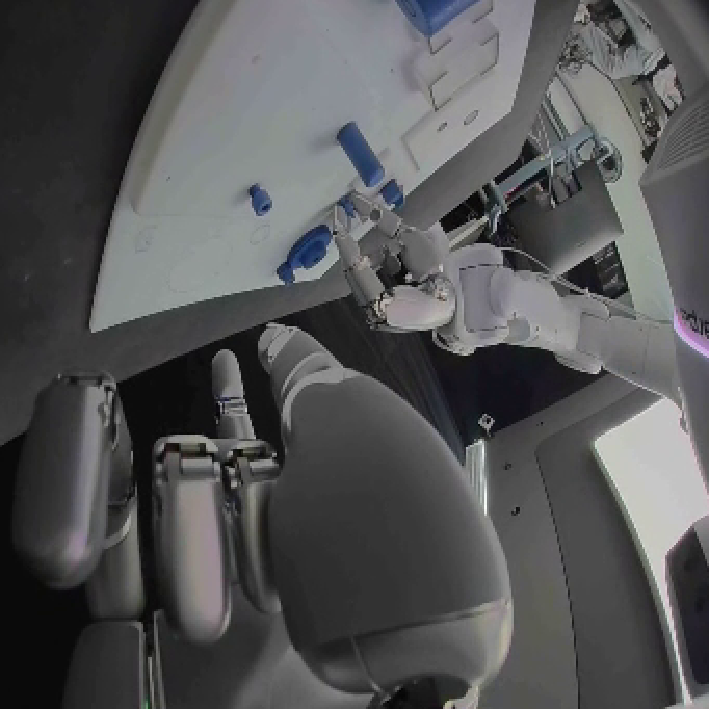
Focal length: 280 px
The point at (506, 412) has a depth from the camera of 322.1 cm.
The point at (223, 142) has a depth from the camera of 11.4 cm.
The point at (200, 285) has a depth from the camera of 23.0 cm.
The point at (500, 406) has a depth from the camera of 320.6 cm.
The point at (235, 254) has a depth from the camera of 23.4 cm.
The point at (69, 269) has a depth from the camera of 10.4 cm.
